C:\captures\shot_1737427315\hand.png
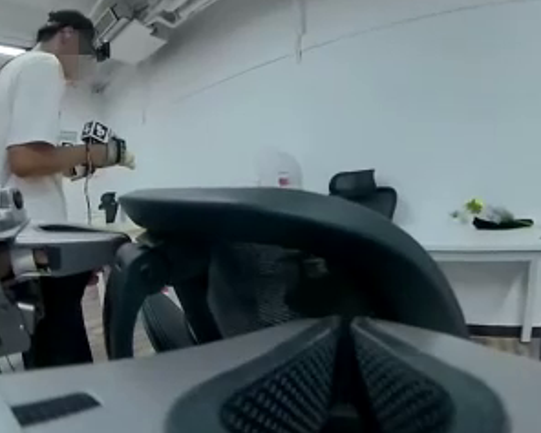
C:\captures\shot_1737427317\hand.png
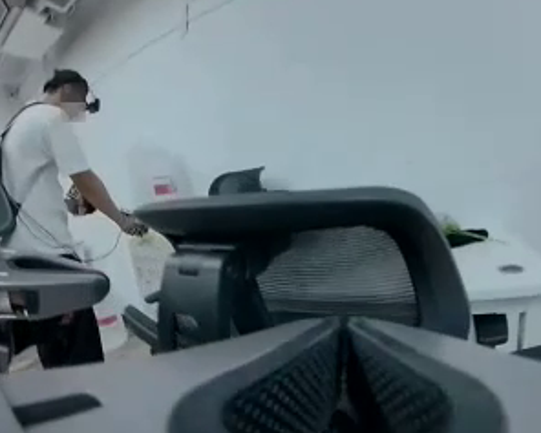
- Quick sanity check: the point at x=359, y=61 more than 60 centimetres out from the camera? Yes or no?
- yes
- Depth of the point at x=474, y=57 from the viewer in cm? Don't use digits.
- seventy-nine centimetres
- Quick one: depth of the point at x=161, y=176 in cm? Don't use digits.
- one hundred sixty centimetres
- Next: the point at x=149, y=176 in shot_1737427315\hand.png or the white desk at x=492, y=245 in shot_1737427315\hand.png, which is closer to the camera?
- the white desk at x=492, y=245 in shot_1737427315\hand.png
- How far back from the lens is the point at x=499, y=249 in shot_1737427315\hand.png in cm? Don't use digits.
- eighty-four centimetres
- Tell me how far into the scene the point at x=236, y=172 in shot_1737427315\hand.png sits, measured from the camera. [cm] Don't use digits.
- two hundred fifty-four centimetres
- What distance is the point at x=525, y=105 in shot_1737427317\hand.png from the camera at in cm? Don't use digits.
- seventy-two centimetres
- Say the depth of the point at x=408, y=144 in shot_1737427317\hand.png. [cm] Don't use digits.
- one hundred one centimetres
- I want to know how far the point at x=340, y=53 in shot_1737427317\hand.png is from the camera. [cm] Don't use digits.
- one hundred ten centimetres
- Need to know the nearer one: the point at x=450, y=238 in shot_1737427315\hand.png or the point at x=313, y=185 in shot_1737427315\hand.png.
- the point at x=450, y=238 in shot_1737427315\hand.png
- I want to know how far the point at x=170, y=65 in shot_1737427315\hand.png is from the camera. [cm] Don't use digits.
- three hundred twenty-four centimetres
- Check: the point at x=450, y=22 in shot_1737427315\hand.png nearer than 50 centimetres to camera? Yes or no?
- no
